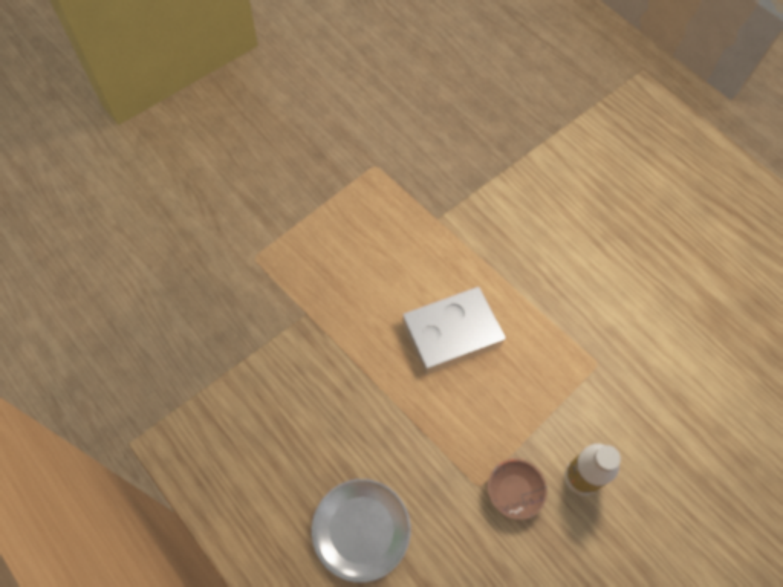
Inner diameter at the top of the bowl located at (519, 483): 7.5 centimeters
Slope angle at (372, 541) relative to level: 0 degrees
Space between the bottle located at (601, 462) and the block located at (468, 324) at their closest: 19.3 centimeters
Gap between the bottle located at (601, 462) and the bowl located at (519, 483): 3.5 centimeters
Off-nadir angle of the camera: 26 degrees
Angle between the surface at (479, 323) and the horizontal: 0 degrees
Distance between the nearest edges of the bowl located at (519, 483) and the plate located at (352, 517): 11.2 centimeters
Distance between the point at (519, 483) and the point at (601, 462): 13.9 centimeters
